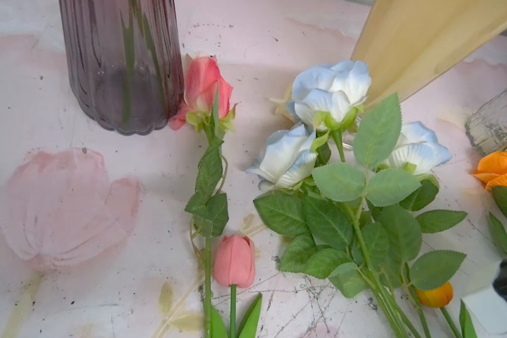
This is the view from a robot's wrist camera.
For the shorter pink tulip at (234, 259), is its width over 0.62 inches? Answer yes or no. yes
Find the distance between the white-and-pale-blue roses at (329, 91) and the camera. 10.2 inches
